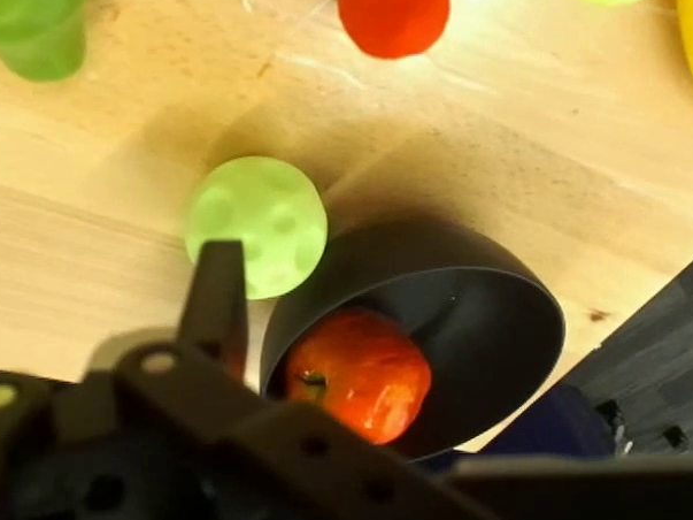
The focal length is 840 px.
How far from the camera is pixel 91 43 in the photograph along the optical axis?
34.0 cm

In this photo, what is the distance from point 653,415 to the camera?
254.7 centimetres

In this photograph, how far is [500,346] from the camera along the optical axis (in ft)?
1.668

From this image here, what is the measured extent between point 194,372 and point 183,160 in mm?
296

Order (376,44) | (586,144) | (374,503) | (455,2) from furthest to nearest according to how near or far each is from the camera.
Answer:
(586,144)
(455,2)
(376,44)
(374,503)

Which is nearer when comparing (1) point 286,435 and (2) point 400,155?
(1) point 286,435

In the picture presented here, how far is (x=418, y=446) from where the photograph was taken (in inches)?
20.59

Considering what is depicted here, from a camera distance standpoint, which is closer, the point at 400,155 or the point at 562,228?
the point at 400,155

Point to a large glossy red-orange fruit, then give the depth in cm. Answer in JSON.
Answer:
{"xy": [356, 374], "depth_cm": 44.8}

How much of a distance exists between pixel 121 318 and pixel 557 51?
264mm

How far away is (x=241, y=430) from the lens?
0.304 feet

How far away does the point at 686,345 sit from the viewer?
7.642 ft

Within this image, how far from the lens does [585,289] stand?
1.799ft

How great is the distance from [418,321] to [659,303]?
1.815m

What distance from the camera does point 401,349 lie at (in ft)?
1.525

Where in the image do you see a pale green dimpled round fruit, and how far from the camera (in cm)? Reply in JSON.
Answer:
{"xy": [264, 214], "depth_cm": 36.4}

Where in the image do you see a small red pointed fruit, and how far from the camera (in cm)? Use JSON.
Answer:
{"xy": [395, 0], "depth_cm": 31.9}

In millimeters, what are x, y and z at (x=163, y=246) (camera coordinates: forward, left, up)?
(428, 93, 7)

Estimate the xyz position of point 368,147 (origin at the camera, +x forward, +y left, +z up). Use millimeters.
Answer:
(416, -11, 56)

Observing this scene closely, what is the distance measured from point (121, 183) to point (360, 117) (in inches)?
4.58

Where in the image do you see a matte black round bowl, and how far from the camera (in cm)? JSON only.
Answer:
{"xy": [420, 244], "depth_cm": 41.3}
